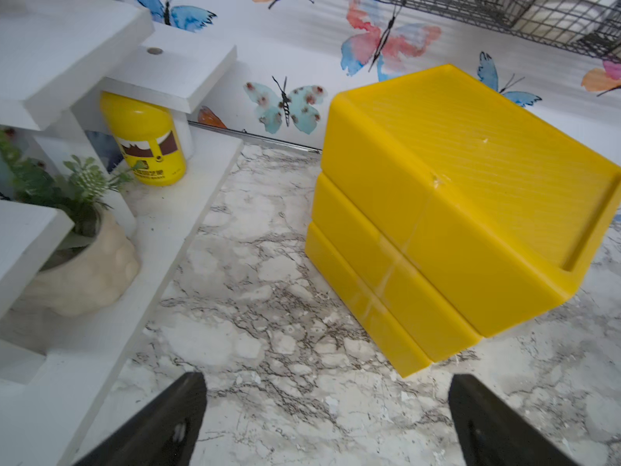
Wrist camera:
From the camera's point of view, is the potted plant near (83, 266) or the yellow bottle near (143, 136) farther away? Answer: The yellow bottle.
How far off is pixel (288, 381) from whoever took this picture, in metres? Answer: Roughly 0.294 meters.
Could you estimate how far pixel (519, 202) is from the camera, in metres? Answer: Roughly 0.168 meters.
